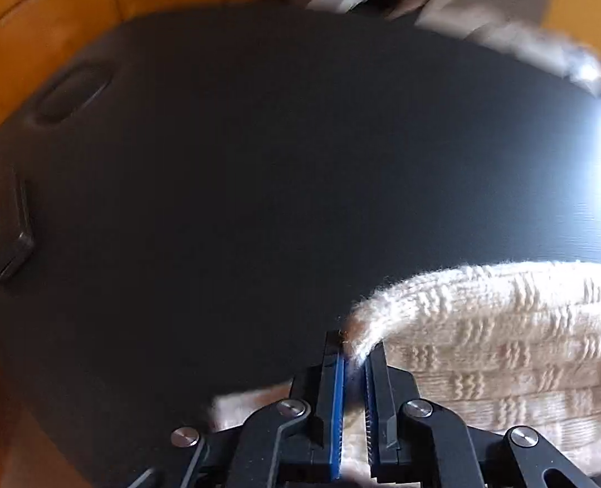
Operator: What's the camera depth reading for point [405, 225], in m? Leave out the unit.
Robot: 0.191
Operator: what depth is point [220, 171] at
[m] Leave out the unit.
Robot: 0.232
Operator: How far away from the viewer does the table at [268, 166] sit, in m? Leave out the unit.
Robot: 0.228
